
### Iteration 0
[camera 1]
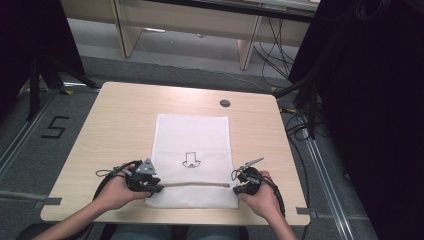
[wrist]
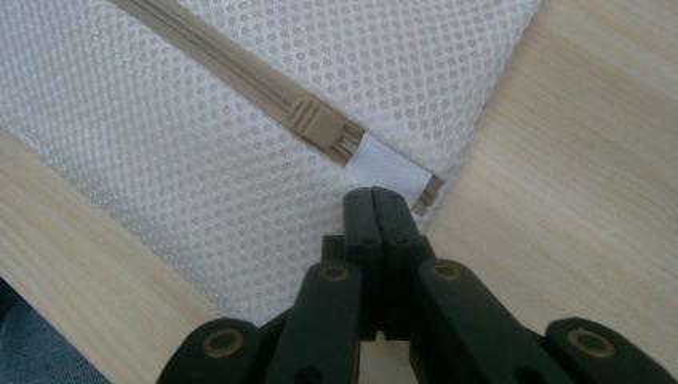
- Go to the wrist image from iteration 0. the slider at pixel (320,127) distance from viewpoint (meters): 0.117

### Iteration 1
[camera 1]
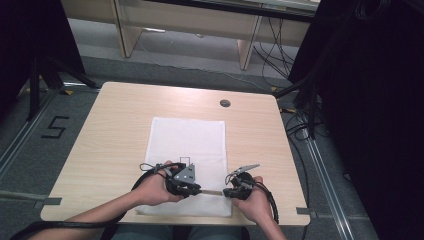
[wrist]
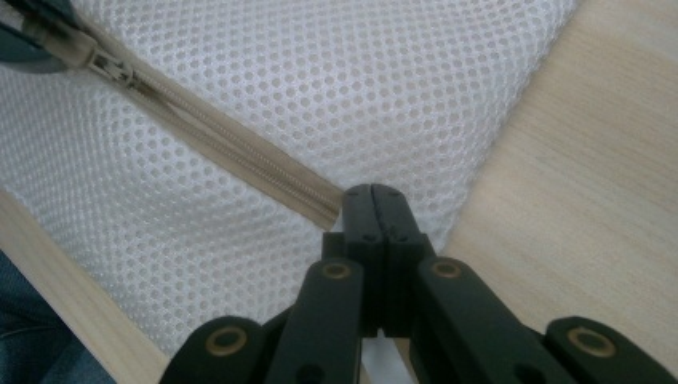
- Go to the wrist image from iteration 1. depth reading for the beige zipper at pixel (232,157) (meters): 0.102
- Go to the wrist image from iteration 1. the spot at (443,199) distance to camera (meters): 0.097
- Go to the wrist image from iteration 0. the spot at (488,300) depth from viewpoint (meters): 0.060
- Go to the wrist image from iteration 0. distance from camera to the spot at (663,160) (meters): 0.112
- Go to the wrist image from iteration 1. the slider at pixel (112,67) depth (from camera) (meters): 0.128
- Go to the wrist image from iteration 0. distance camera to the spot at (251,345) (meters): 0.055
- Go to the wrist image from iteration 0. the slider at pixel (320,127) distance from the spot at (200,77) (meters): 0.052
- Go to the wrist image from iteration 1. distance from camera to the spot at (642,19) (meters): 0.113
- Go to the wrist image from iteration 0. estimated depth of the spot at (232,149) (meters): 0.110
